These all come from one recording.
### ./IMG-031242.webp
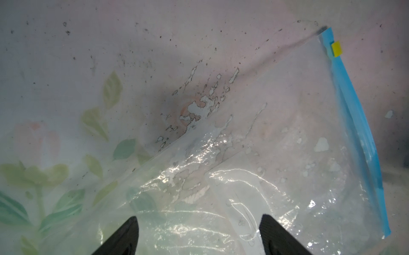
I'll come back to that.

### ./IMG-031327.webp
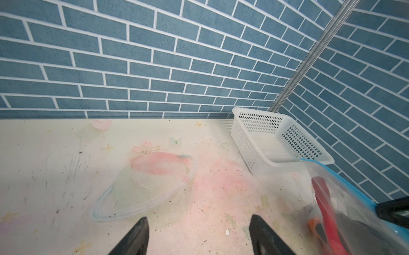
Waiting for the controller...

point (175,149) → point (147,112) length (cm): 19.0
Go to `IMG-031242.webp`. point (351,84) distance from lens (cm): 16.7
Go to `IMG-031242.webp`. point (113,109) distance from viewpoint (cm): 13.8
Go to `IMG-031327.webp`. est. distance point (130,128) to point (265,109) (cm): 73.5
